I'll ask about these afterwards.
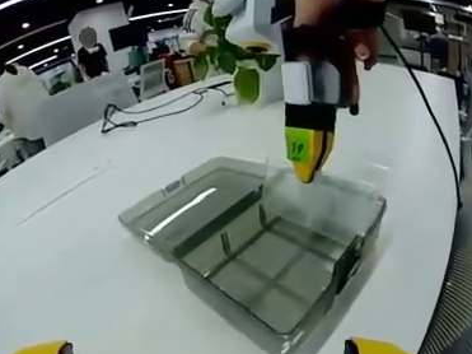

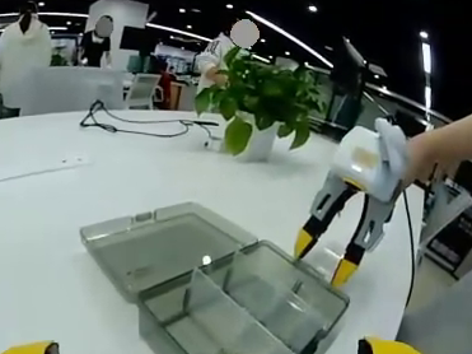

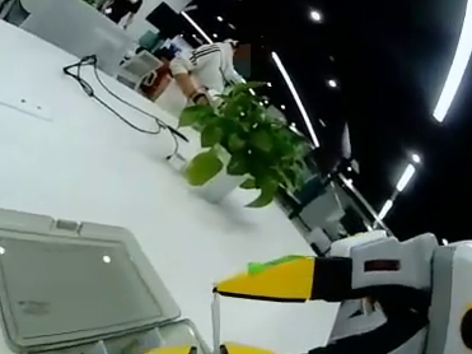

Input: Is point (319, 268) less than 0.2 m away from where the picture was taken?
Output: yes
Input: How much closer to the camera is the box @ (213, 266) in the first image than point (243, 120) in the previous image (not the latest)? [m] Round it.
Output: 0.44
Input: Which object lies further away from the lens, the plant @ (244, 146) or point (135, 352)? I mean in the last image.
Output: plant @ (244, 146)
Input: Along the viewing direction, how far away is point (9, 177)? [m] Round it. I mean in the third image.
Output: 0.21
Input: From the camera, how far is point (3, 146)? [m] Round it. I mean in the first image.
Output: 1.79
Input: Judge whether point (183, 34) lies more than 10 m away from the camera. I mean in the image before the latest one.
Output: no
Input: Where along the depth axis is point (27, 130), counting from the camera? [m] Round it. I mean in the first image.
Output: 1.68
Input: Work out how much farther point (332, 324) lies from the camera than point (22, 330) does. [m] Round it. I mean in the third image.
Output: 0.68
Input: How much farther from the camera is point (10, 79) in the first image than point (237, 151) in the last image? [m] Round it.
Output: 0.87
